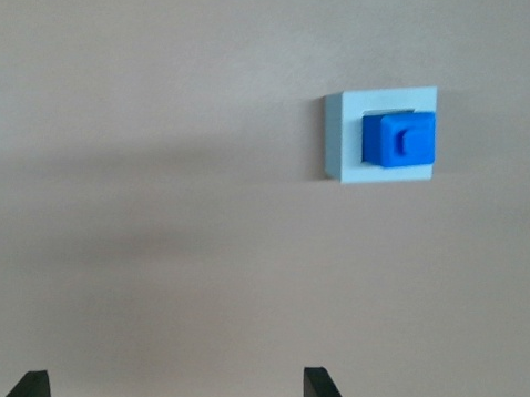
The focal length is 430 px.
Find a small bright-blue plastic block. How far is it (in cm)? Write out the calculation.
Pixel: (398, 140)
Edges: (363, 140), (434, 140)
Span in the image = 434 - 363 = 71 px
Physical span ~ 6.3 cm
Distance = focal length * physical span / span in the image = 430 * 6.3 / 71 = 38.2 cm
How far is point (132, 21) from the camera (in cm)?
48.5
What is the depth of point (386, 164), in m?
0.39
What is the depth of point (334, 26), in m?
0.47
